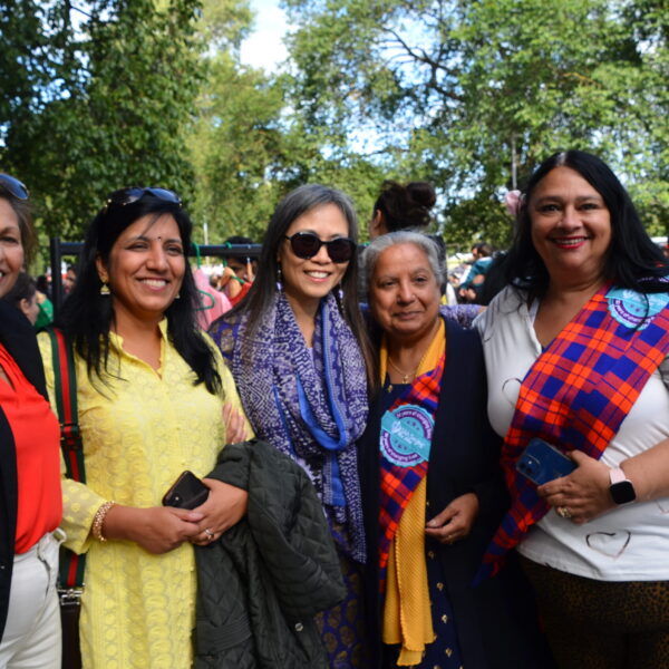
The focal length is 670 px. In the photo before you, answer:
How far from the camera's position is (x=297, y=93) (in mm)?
17859

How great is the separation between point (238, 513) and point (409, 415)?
0.78 m

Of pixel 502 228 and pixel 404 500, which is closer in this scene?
pixel 404 500

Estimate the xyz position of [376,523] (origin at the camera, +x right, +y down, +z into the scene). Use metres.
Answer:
(0.16, 0.71, 2.51)

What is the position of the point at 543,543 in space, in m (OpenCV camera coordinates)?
(0.69, 0.69, 2.22)

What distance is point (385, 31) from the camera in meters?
17.5

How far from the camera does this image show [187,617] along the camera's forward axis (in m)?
2.00

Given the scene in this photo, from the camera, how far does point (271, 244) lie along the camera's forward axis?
2572 mm

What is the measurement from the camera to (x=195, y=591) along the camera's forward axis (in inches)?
79.8

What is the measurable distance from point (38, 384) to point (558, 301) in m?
1.68

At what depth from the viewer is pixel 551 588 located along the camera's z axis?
2168 mm

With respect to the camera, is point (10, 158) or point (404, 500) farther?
point (10, 158)

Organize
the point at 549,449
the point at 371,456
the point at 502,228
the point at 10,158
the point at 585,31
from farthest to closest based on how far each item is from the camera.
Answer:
1. the point at 502,228
2. the point at 585,31
3. the point at 10,158
4. the point at 371,456
5. the point at 549,449

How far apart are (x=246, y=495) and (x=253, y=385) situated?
1.57 feet

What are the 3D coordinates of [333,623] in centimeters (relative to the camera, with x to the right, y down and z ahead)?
(0, 107, 249)

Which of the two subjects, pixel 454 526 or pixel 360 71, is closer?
pixel 454 526

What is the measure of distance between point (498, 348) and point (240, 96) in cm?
1949

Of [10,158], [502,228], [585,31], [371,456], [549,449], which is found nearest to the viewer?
[549,449]

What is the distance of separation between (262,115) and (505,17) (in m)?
7.49

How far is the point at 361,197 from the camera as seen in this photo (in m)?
16.3

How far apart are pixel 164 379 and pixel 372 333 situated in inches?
39.6

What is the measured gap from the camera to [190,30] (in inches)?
355

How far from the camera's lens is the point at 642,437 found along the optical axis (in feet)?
6.66
